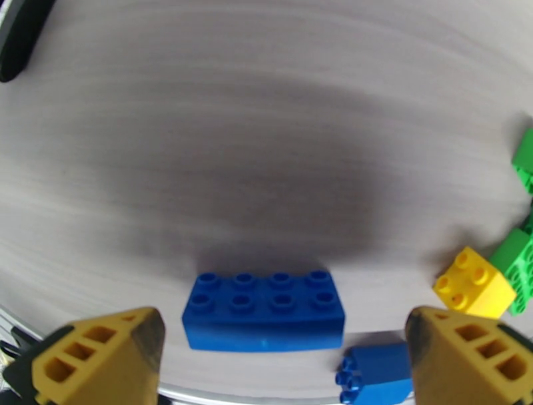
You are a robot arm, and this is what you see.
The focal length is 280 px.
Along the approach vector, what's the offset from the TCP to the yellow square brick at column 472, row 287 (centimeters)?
1.3
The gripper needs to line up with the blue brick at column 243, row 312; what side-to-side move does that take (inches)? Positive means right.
-0.6
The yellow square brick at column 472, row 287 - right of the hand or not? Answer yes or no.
Yes
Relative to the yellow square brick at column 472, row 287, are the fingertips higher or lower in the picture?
Lower
